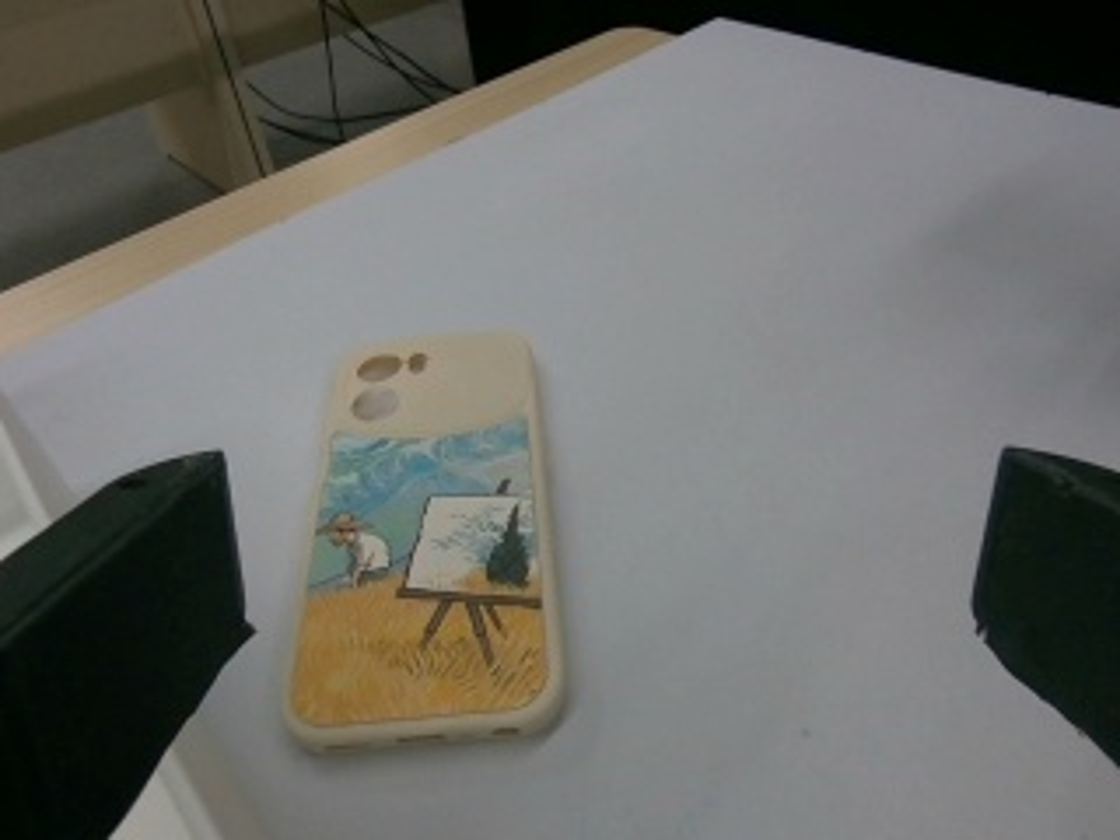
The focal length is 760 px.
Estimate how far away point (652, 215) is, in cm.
40.9
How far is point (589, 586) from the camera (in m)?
0.243
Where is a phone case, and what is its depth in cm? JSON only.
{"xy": [425, 663], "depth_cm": 21.6}
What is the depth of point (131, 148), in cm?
204.8
